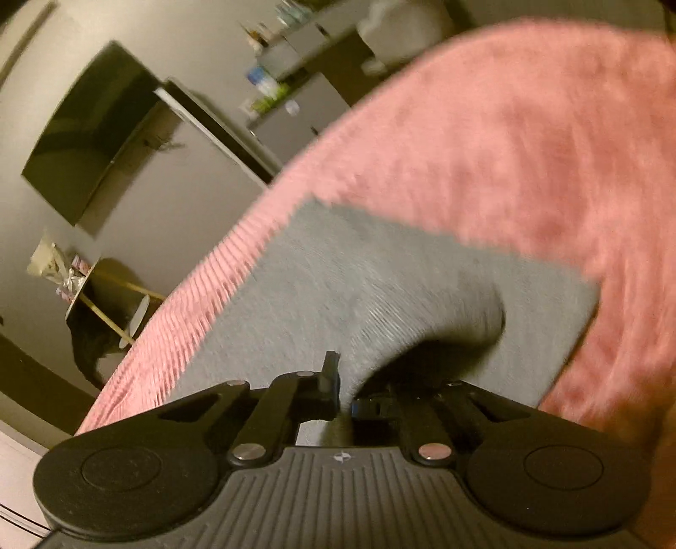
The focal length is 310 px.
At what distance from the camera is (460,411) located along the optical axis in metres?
0.070

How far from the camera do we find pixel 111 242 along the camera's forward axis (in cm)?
160.5

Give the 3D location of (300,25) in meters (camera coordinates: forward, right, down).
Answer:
(1.010, -0.176, -1.109)

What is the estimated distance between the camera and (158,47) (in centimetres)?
108.9

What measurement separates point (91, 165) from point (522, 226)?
1988mm

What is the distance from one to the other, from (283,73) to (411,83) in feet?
3.611

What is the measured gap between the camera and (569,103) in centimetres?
19.1

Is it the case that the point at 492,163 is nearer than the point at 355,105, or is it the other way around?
the point at 492,163

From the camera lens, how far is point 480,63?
32.8 cm

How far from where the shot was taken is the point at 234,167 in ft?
5.543

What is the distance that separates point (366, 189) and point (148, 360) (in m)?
0.463

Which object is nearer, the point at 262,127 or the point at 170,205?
the point at 262,127

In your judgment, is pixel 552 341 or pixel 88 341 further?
pixel 88 341

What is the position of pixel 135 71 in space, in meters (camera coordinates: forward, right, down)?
(1.115, -1.090, -1.130)

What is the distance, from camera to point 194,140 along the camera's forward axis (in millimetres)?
1526

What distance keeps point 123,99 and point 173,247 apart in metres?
0.989

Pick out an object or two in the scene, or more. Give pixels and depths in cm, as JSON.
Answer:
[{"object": "bedspread", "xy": [528, 127], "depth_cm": 21.0}]

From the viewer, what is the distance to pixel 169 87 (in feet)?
3.616
